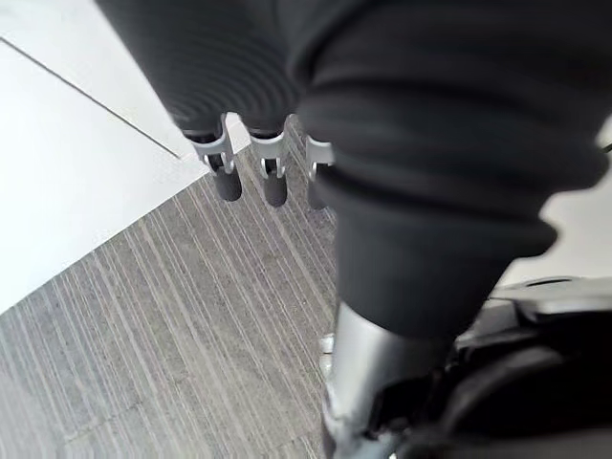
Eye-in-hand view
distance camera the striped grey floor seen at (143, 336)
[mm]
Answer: 735 millimeters
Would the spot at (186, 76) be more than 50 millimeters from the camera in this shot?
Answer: yes
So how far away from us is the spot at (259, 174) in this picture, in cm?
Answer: 69.3 centimeters
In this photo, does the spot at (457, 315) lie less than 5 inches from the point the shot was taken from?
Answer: yes
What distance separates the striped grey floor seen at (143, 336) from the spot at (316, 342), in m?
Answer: 0.447 meters
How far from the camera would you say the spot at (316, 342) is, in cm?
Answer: 64.8 centimeters
